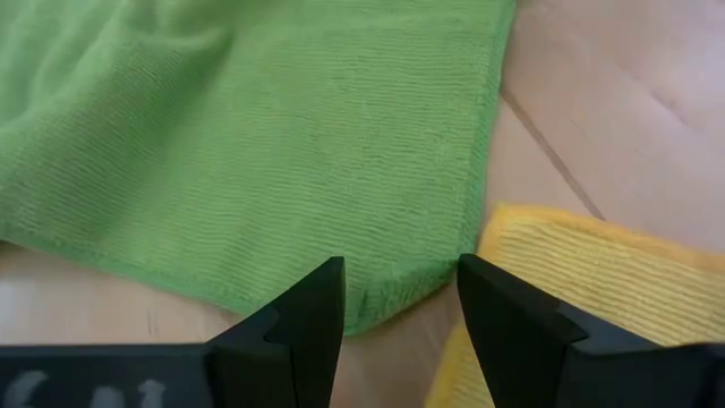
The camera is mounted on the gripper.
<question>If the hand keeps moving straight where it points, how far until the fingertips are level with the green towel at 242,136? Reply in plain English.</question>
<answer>6 cm along the approach axis.</answer>
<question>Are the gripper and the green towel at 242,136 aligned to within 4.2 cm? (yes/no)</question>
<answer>no</answer>
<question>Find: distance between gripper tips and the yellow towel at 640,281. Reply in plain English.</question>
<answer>I'd put it at 7 cm.</answer>
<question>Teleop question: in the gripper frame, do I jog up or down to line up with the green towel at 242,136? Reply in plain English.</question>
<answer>The gripper should go up.</answer>
